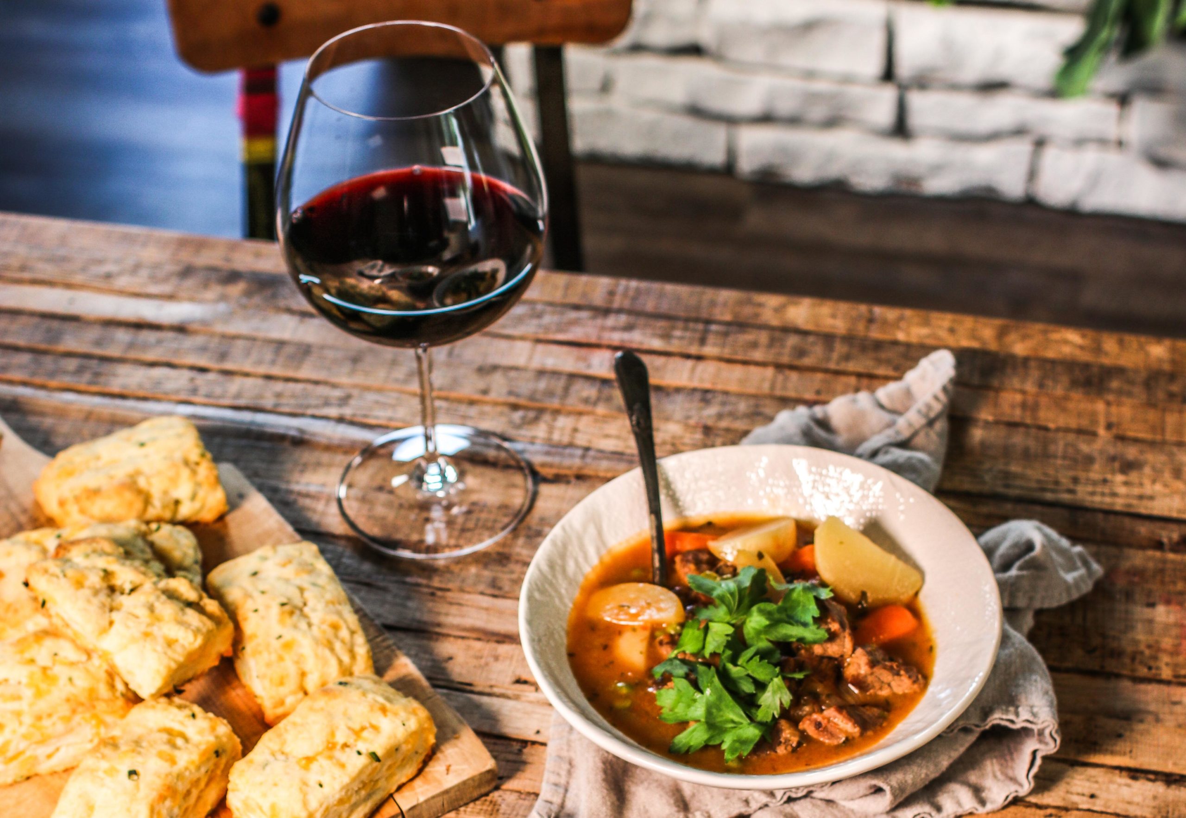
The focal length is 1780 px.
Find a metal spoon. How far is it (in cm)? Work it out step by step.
Location: (646, 449)
Edge pixels: (627, 350), (665, 585)
Size in pixels = sqrt((665 - 627)^2 + (585 - 350)^2) = 238 px
Actual size: about 11.0 cm
Distance = focal length * actual size / size in pixels = 1780 * 11.0 / 238 = 82.3 cm
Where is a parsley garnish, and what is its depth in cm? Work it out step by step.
Location: (737, 662)
Edge pixels: (684, 751), (777, 586)
Size in pixels = sqrt((777 - 684)^2 + (751 - 586)^2) = 189 px
Actual size: about 7.6 cm
Distance = focal length * actual size / size in pixels = 1780 * 7.6 / 189 = 71.6 cm
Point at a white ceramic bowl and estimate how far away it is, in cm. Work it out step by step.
Location: (801, 499)
Edge pixels: (526, 574), (996, 588)
Size in pixels = sqrt((996 - 526)^2 + (588 - 574)^2) = 470 px
Actual size: about 20.4 cm
Distance = focal length * actual size / size in pixels = 1780 * 20.4 / 470 = 77.3 cm
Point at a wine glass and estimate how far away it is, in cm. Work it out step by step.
Location: (414, 259)
Edge pixels: (395, 22), (443, 552)
Size in pixels = sqrt((443 - 395)^2 + (552 - 22)^2) = 532 px
Actual size: about 23.4 cm
Distance = focal length * actual size / size in pixels = 1780 * 23.4 / 532 = 78.3 cm
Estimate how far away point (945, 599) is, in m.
0.75
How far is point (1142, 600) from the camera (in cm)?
81.1
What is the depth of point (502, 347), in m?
0.98
